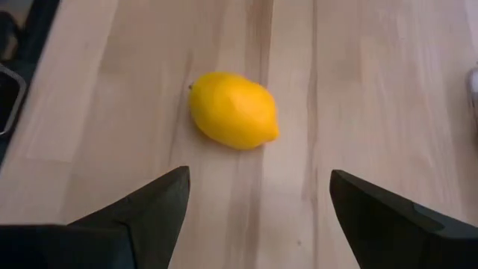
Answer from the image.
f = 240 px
To point the jaws dead-on at the lemon at <231, 103>, how much should they move horizontally and vertically in the gripper's own frame? No need to be exact.
Left: 16 mm, up: 21 mm.
Question for the scene: gripper goes 130 mm ahead in its facing direction — is the lemon at <231, 103> still beyond it? True or false?
False.
